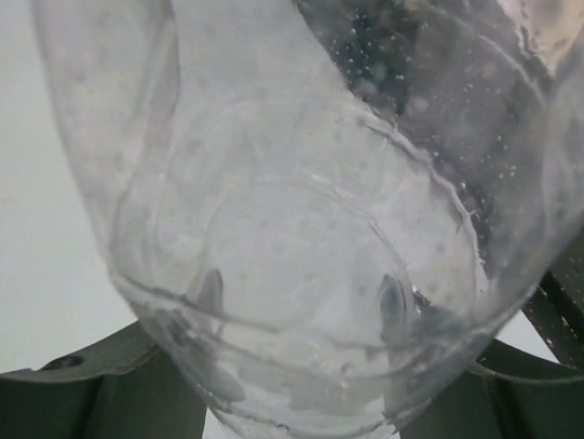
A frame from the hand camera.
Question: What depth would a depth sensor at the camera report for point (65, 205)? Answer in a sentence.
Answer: The camera depth at point (65, 205) is 33.8 cm.

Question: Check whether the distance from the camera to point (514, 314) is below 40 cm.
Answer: yep

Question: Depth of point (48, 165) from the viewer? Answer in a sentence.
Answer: The depth of point (48, 165) is 34.9 cm.

